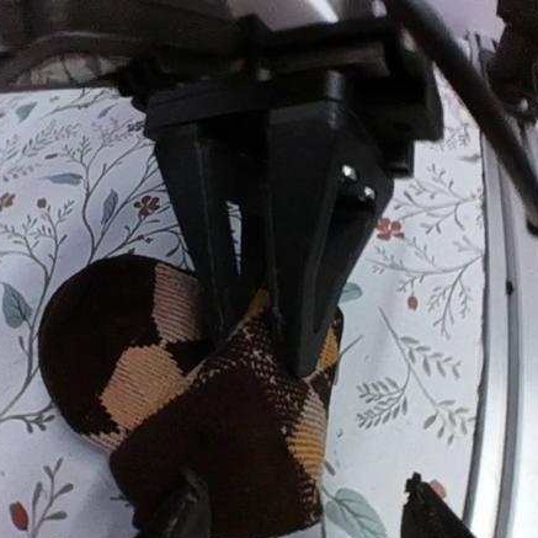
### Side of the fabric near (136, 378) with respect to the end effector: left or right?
left

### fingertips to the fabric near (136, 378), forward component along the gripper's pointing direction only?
4.6 cm

